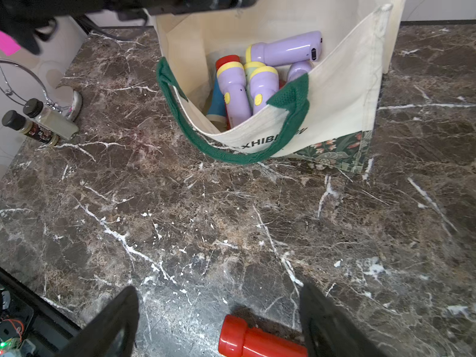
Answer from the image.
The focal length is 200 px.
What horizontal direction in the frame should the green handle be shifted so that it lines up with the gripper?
Left.
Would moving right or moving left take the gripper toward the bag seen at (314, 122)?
Right.
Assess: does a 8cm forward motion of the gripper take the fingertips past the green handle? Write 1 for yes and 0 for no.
0
